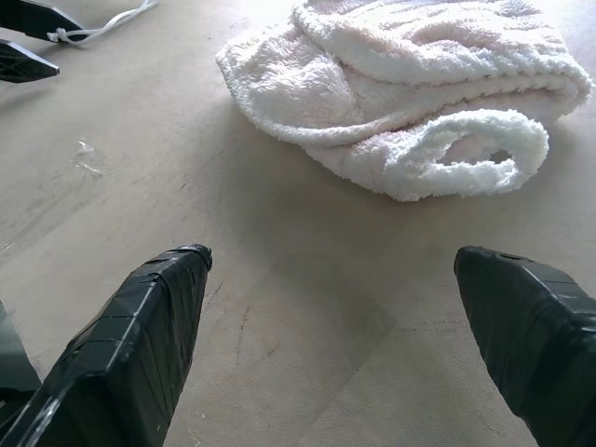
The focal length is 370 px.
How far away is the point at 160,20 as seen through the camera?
1.006ft

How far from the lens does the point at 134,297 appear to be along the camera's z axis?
0.216 ft

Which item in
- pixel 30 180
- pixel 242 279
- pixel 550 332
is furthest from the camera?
pixel 30 180

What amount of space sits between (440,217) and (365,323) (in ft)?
0.157

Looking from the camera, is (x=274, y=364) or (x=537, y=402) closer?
(x=537, y=402)

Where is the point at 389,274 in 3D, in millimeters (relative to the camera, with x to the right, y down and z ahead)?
(32, 17, 121)

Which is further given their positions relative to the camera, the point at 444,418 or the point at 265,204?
the point at 265,204

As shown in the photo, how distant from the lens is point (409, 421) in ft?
0.312

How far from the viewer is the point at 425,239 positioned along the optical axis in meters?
0.126

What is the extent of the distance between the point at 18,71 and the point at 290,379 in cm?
28.7

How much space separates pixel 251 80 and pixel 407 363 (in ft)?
0.451

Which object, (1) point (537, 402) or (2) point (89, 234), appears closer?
(1) point (537, 402)

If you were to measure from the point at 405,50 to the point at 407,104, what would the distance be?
2.0 cm

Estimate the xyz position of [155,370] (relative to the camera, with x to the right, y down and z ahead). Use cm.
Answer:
(-2.5, 2.6, 6.4)

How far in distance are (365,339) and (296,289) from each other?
0.028 m

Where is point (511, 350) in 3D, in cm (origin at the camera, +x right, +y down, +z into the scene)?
(4.3, 2.5, 7.2)

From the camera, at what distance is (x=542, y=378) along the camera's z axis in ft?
0.209

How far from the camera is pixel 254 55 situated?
0.574 feet

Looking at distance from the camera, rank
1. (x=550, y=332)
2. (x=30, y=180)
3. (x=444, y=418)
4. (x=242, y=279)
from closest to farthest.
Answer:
(x=550, y=332) < (x=444, y=418) < (x=242, y=279) < (x=30, y=180)

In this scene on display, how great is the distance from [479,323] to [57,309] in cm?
14.6

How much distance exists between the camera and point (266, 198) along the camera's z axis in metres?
0.151

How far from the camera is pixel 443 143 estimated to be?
0.353ft

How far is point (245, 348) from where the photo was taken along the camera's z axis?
0.114 meters
